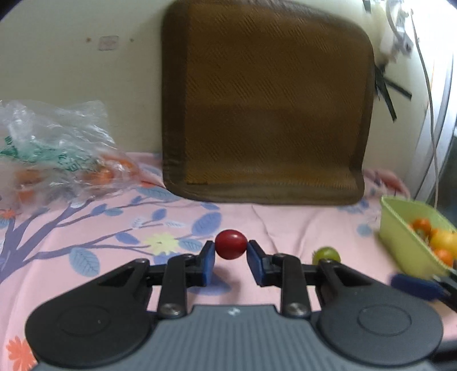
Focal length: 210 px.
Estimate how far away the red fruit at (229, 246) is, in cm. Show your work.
Actual size: about 2.2 cm
Edge pixels: (227, 259), (233, 229)
Size in the image = sqrt((233 - 227)^2 + (259 - 229)^2) = 31 px
Distance from the camera = focal length * actual size / size in the image = 210 * 2.2 / 31 = 14.9 cm
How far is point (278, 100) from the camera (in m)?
0.303
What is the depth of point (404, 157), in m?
0.443
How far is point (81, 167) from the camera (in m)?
0.220
